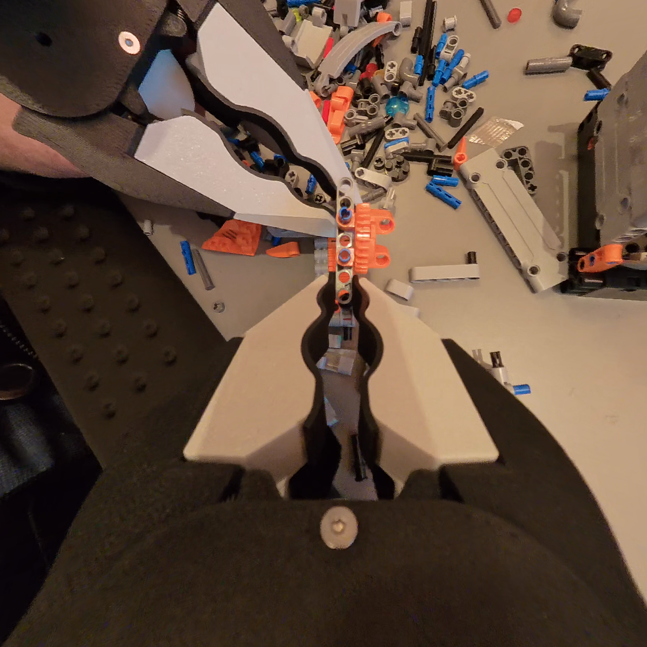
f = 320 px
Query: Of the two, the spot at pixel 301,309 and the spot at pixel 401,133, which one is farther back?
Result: the spot at pixel 401,133
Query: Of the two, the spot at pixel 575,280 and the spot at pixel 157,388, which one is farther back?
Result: the spot at pixel 157,388
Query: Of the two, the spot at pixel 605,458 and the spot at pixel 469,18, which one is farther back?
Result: the spot at pixel 469,18
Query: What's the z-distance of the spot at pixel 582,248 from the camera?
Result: around 15.9 cm
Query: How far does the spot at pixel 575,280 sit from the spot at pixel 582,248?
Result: around 2.0 cm
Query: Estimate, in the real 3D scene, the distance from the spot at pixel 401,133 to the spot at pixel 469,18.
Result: around 9.5 cm
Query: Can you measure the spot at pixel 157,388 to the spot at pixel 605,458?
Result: around 24.7 cm
